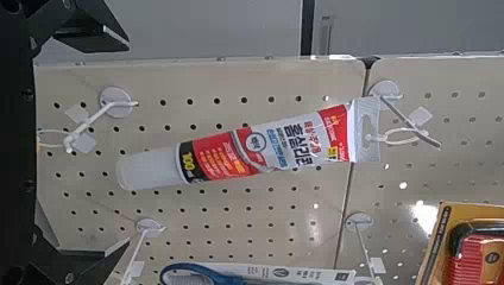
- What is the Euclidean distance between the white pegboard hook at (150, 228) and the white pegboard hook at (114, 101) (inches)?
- 6.9 in
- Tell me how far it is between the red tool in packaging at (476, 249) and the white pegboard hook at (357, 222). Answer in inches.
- 4.8 in
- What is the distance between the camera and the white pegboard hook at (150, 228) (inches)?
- 13.6 in
